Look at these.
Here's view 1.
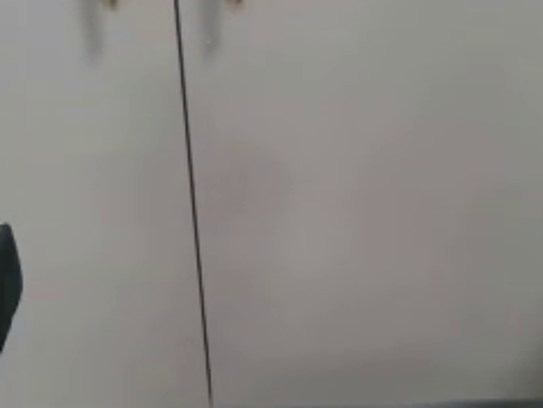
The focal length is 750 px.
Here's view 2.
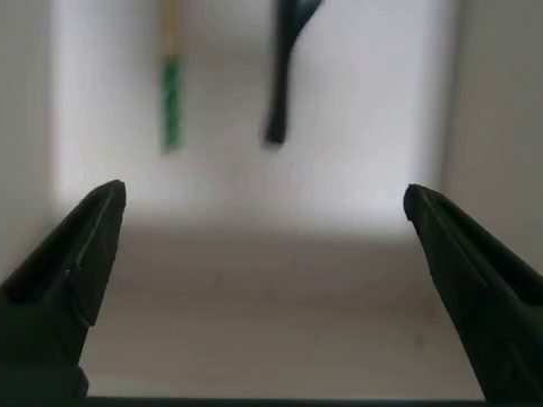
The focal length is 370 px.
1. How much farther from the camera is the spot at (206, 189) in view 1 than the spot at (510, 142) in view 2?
15.1 inches.
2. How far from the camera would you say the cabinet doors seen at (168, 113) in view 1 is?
22.8 inches.
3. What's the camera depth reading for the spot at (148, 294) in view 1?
27.2 inches.
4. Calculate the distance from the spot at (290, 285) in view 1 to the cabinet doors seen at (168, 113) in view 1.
8.3 inches.
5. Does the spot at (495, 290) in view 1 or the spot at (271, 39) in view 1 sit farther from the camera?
The spot at (495, 290) in view 1.
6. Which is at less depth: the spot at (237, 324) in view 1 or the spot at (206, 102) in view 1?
The spot at (206, 102) in view 1.
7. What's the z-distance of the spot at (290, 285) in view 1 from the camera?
27.3 inches.
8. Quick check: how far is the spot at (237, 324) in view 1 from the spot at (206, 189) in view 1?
6.5 inches.
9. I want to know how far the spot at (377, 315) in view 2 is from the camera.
12.0 inches.
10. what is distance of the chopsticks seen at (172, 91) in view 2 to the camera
11.9 inches.
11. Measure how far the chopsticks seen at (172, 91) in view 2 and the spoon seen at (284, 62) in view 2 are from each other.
3.8 inches.
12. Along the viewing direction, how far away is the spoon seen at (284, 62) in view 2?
12.2 inches.
